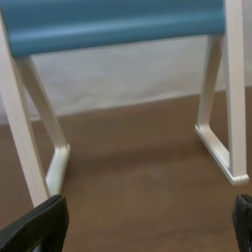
the white-framed stand at (138,28) left or right of hand = Left.
vertical error from the gripper axis to the white-framed stand at (138,28), wrist view = Up 4.8 centimeters.
the white-framed stand at (138,28) distance to camera = 27.5 centimeters.
